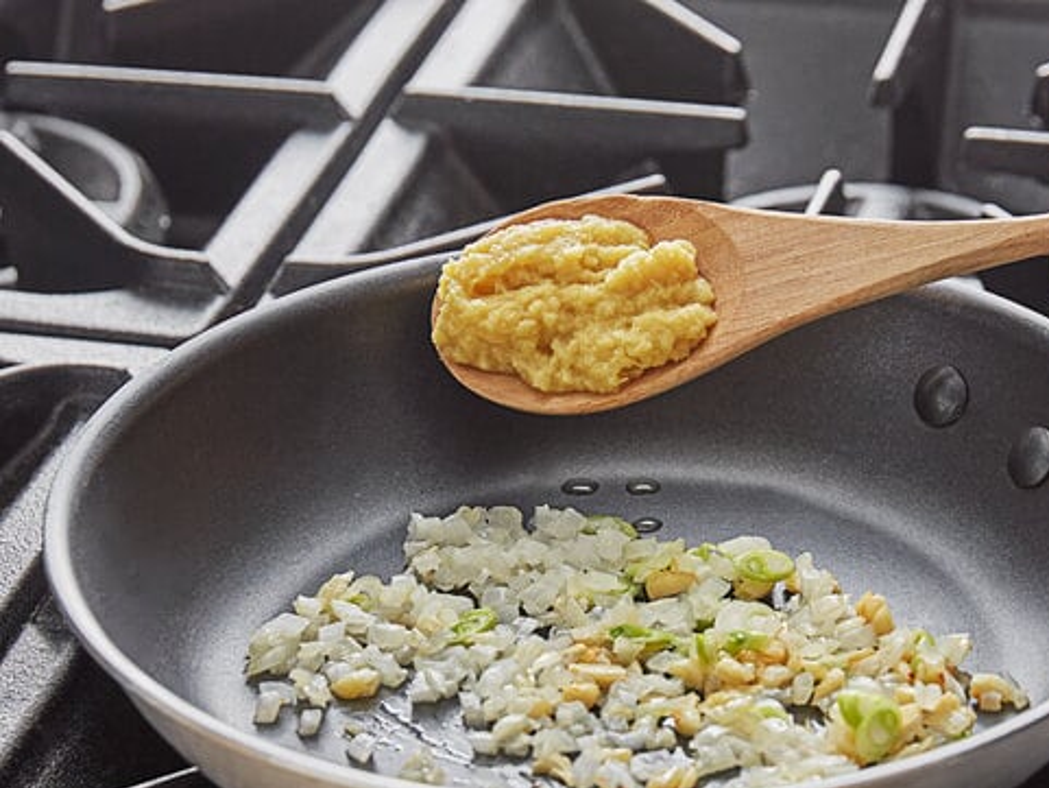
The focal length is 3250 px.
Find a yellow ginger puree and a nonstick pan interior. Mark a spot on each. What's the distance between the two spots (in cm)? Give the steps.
Yellow ginger puree: pixel (572, 304), depth ≈ 73.2 cm
Nonstick pan interior: pixel (749, 446), depth ≈ 80.0 cm
Offset across the image ≈ 5.0 cm
Depth offset = 80.0 − 73.2 = 6.8 cm
Straight-line distance = √(offset across the image² + depth offset²) = √(5.0² + 6.8²) = 8.4 cm
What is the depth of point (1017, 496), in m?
0.760
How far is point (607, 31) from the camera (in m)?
1.007
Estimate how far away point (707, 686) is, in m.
0.701
